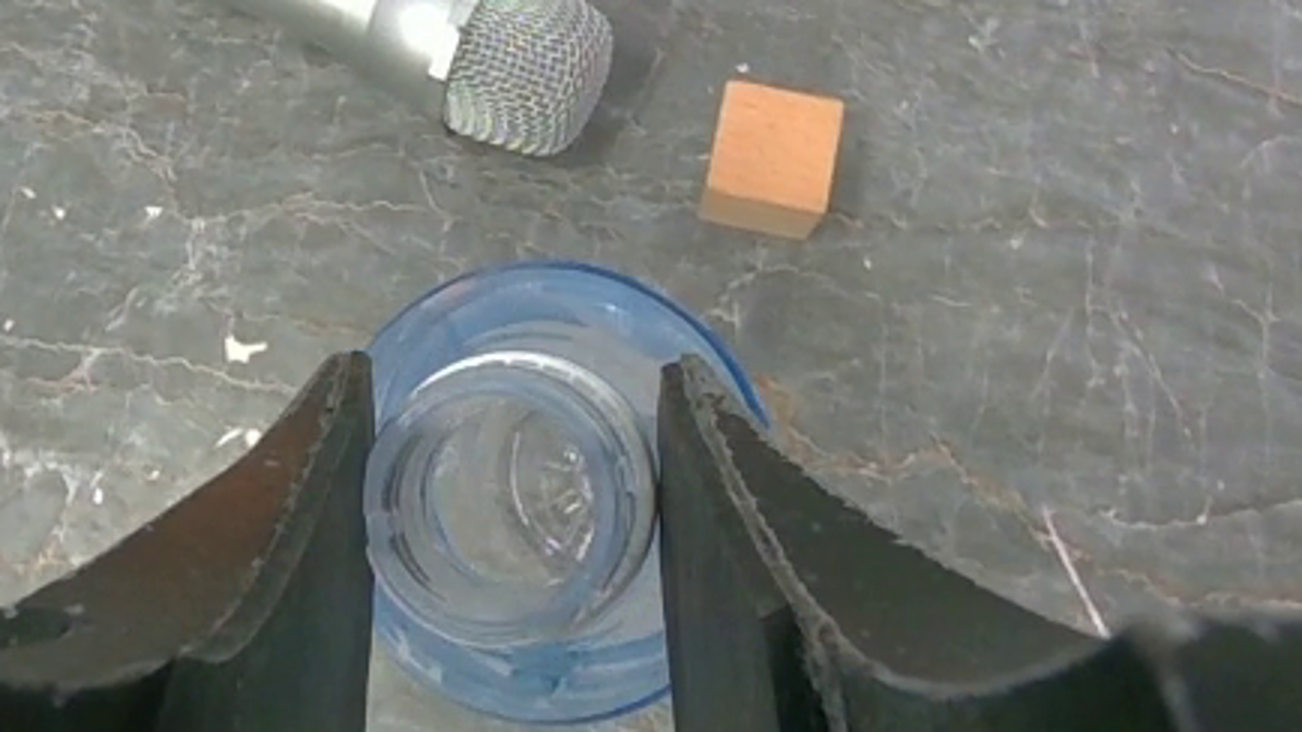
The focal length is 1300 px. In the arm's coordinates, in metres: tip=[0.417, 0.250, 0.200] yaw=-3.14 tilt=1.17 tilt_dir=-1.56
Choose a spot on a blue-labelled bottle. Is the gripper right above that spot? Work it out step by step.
Blue-labelled bottle: pixel (517, 514)
Spot straight below the gripper: (526, 394)
Gap right in the image ≈ -0.001 m
Gap up in the image ≈ -0.014 m
Image right, in the arm's axes = (cos(yaw), sin(yaw)) = (cos(-3.14), sin(-3.14)) = (-1.000, -0.002)
Image up, in the arm's axes = (-sin(yaw), cos(yaw)) = (0.002, -1.000)
Move = gap right · image right + gap up · image up = -0.001 · (-1.000, -0.002) + (-0.014) · (0.002, -1.000) = (0.001, 0.014) m
New position = tip + move = (0.417, 0.250) + (0.001, 0.014) = (0.418, 0.264) m
Distance to move = √(0.001² + 0.014²) = 0.014 m
Lined up (within 0.02 m)? 0.014 < 0.02, so yes
